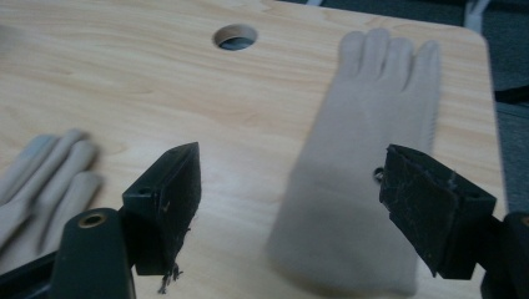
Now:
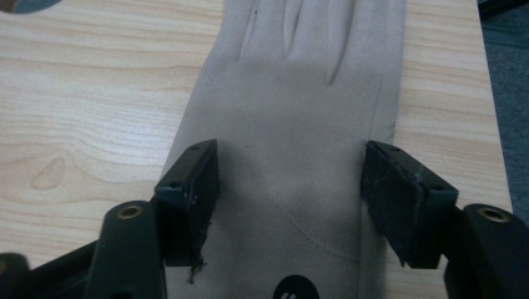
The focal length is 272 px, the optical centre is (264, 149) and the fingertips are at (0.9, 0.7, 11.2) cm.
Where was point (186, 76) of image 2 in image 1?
[319, 86]
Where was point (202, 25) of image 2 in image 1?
[326, 64]
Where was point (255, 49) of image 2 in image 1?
[362, 74]
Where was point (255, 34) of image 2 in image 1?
[362, 67]
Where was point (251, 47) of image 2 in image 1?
[360, 73]
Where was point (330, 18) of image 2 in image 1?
[400, 64]
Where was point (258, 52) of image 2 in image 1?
[364, 75]
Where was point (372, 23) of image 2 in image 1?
[423, 67]
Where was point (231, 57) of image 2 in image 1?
[348, 76]
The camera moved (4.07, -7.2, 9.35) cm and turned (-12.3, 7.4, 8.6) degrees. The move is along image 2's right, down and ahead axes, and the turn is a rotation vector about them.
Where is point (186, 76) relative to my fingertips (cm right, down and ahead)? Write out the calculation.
Same point in image 1: (319, 86)
Lens distortion: small
With the camera's turn undone = (319, 86) rotated by (12.3, -7.4, -8.6) degrees = (271, 16)
Parallax in x = 271 - 186 = 85 px
Pixels from centre = 271 - 264 = 7 px
Depth = (focal length × move right - pixels from centre × move ahead) / parallax = (272 × 4.07 - 7 × 9.35) / 85 = (1107.04 - 65.45) / 85 = 1041.59 / 85 = 12.3 cm
Right of the camera = (x - centre x) × depth / focal length = (186 - 264) × 12.3 / 272 = -3.5 cm
Down from the camera = (y - centre y) × depth / focal length = (76 - 149) × 12.3 / 272 = -3.3 cm
From the fingertips = (right, down, depth) - fingertips = (-3.5, -3.3, 12.3) - (0.9, 0.7, 11.2) = (-4.4, -4.0, 1.1) cm
Would closing now pinch that exact spot? no
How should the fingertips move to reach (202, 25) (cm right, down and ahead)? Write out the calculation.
Same point in image 1: (326, 64)
Lens distortion: small
With the camera's turn undone = (326, 64) rotated by (12.3, -7.4, -8.6) degrees = (275, -10)
Parallax in x = 275 - 202 = 73 px
Pixels from centre = 275 - 264 = 11 px
Depth = (focal length × move right - pixels from centre × move ahead) / parallax = (272 × 4.07 - 11 × 9.35) / 73 = (1107.04 - 102.85) / 73 = 1004.19 / 73 = 13.8 cm
Right of the camera = (x - centre x) × depth / focal length = (202 - 264) × 13.8 / 272 = -3.1 cm
Down from the camera = (y - centre y) × depth / focal length = (25 - 149) × 13.8 / 272 = -6.3 cm
From the fingertips = (right, down, depth) - fingertips = (-3.1, -6.3, 13.8) - (0.9, 0.7, 11.2) = (-4.0, -7.0, 2.6) cm
Would closing now pinch that exact spot? no
